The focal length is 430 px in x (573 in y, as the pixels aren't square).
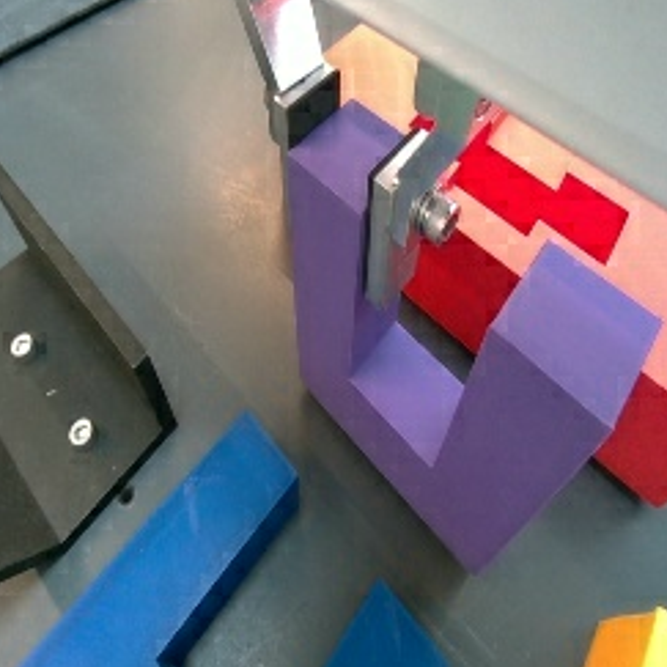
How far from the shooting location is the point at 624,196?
0.205m

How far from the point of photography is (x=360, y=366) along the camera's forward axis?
0.599ft

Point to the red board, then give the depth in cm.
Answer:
[654,448], 17.6 cm

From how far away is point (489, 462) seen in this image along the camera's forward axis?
0.132 metres

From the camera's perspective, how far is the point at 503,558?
18.4 centimetres

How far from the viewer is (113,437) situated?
18.8cm

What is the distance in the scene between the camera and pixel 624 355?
0.339ft

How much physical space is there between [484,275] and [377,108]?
87mm

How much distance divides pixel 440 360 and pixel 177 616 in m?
0.151

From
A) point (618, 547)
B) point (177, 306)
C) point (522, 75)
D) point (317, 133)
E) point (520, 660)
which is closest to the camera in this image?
point (522, 75)

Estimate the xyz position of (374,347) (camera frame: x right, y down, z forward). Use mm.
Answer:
(18, 4, 185)

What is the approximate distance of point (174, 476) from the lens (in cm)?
18.9

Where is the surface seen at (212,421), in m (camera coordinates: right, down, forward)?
(-0.057, 0.031, 0.201)

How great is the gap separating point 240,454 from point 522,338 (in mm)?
107

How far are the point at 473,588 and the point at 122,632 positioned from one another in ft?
0.438

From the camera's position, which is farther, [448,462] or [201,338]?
[201,338]

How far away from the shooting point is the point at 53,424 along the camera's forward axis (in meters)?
0.188

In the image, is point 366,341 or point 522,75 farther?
point 366,341
